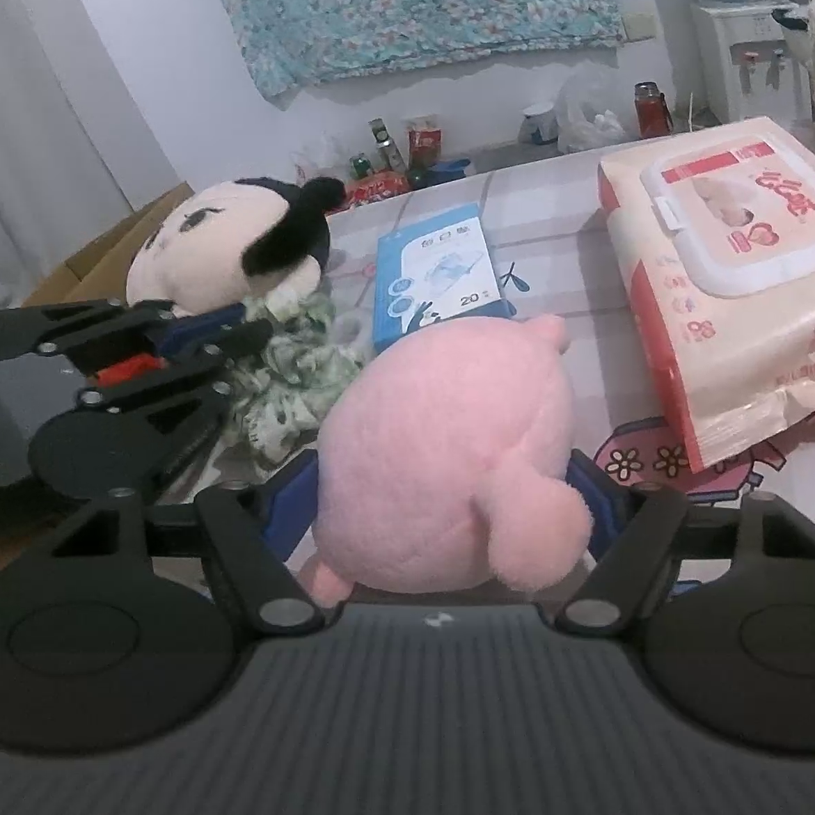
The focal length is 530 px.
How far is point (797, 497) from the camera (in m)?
0.144
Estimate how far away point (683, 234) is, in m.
0.194
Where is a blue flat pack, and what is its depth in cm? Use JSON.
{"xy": [440, 275], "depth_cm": 29.4}
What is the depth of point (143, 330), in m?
0.214
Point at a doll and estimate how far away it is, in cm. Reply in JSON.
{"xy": [224, 233], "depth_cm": 28.7}
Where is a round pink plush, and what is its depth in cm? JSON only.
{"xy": [447, 442], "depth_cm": 10.6}
